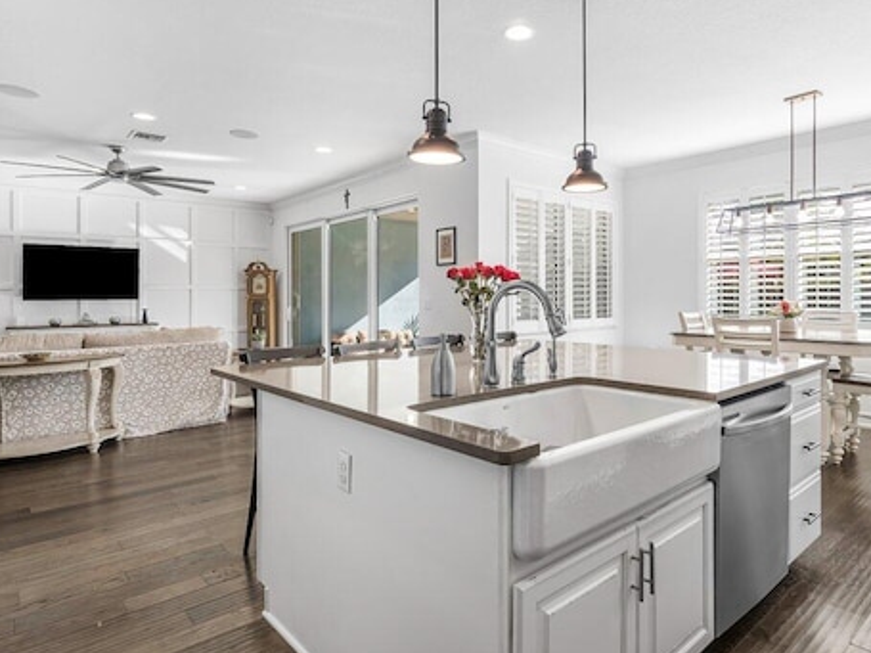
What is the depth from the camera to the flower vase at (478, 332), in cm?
230.3
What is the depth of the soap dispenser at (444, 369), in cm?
171.5
